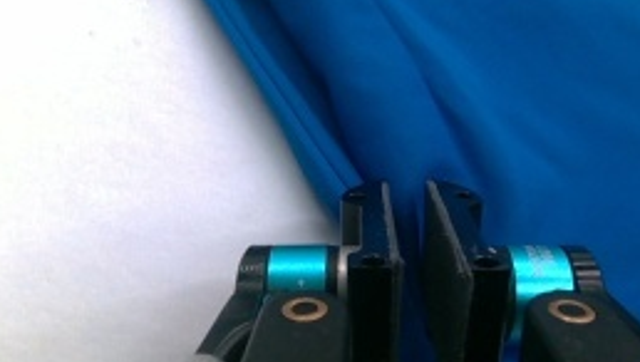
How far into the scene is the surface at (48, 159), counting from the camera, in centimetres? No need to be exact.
I'd estimate 12cm.
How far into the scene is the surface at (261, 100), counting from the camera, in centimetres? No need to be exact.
I'd estimate 13cm.
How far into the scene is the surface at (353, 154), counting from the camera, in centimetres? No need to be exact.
I'd estimate 11cm.
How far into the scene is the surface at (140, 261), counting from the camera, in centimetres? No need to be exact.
I'd estimate 11cm.
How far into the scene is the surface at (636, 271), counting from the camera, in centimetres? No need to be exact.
I'd estimate 11cm.
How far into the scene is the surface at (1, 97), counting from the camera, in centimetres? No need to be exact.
I'd estimate 13cm.
